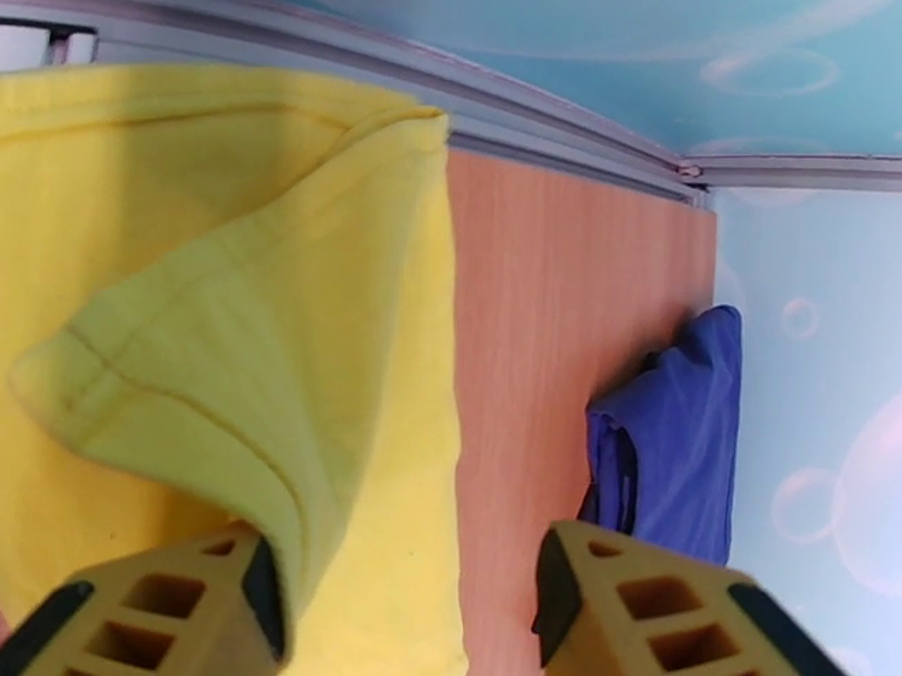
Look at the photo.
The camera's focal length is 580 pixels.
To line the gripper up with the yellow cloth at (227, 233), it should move 6.4 centimetres to the left and 1.0 centimetres up.
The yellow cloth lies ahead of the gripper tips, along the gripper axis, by 11.0 centimetres.
